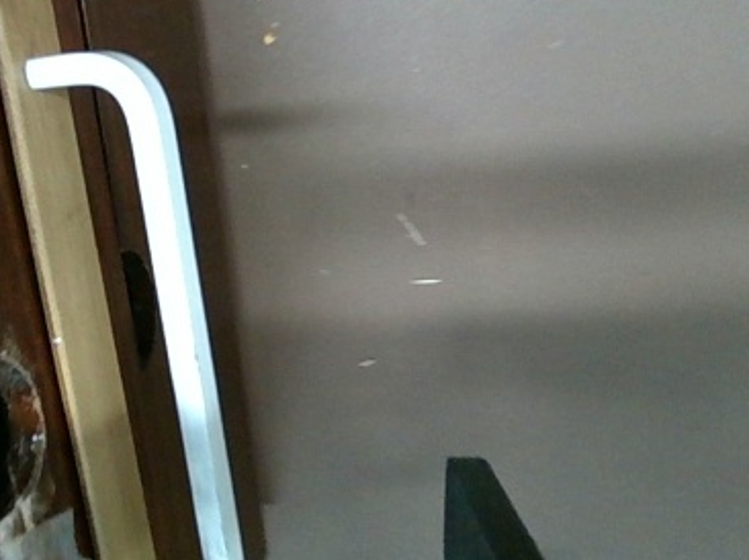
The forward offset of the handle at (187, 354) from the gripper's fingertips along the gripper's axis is 1.4 inches.
